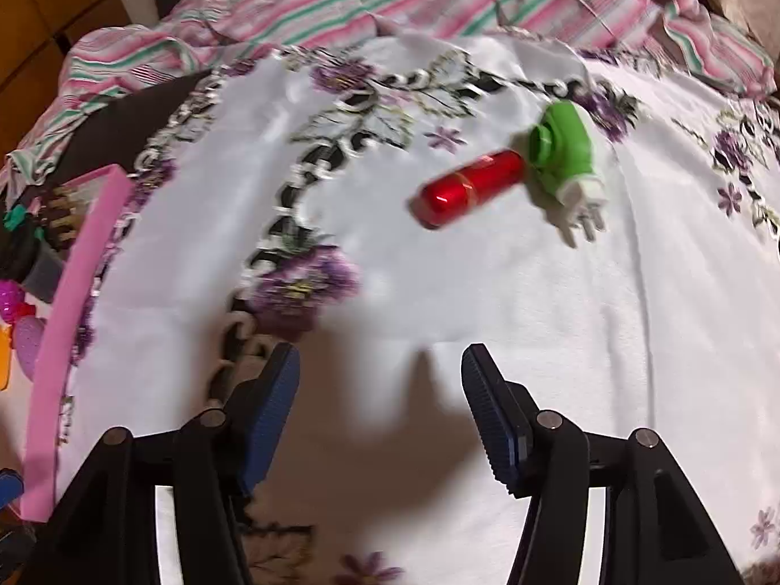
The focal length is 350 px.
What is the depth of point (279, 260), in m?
0.194
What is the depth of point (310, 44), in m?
0.450
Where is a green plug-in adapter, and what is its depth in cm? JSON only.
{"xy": [560, 150], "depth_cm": 17.4}
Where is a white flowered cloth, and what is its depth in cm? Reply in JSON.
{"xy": [674, 341], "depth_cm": 14.5}
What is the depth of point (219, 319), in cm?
18.1
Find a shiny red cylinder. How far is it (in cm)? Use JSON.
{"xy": [453, 194], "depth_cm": 18.2}
